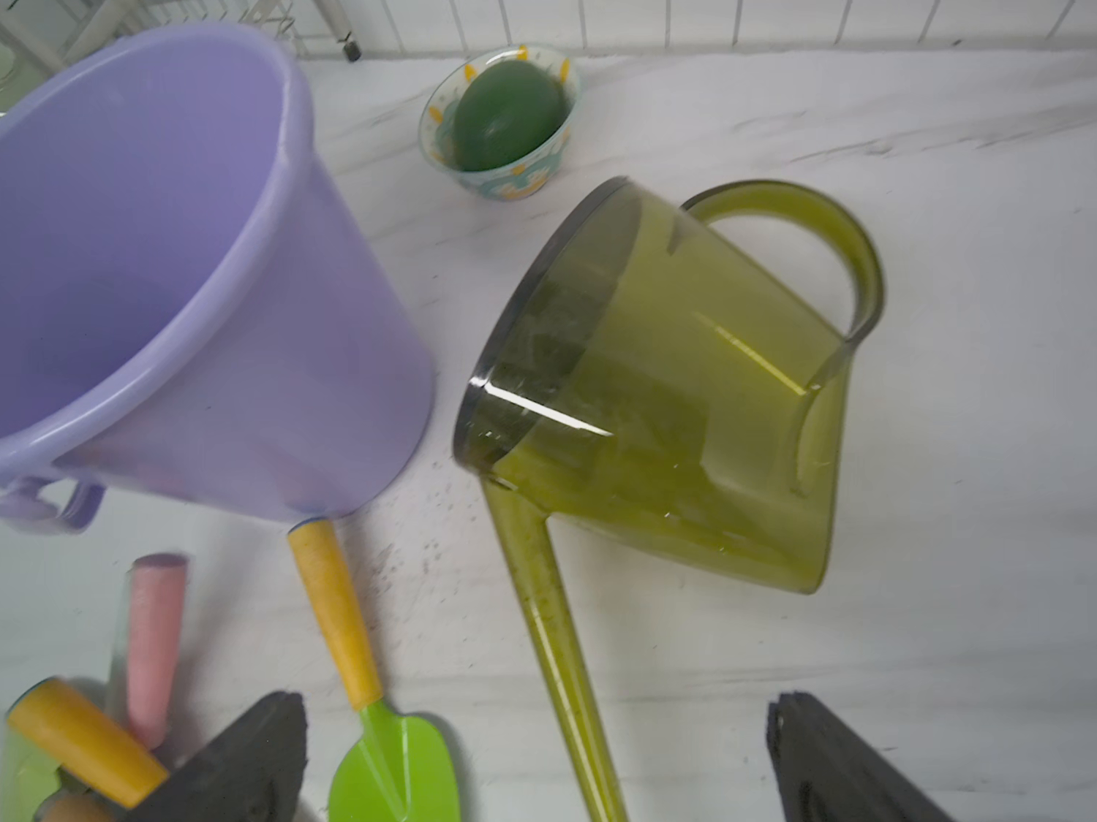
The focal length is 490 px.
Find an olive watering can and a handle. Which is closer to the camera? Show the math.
Olive watering can: at (654, 403), depth ~ 20.1 cm
Handle: at (312, 540), depth ~ 28.2 cm
Compare the depths: 20.1 < 28.2
Closer to the camera: olive watering can
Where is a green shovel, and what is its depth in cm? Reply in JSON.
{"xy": [395, 808], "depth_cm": 25.2}
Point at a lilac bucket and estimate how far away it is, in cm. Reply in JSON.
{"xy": [132, 318], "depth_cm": 30.4}
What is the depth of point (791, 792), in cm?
8.9
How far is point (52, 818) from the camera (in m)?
0.257
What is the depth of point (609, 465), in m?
0.207
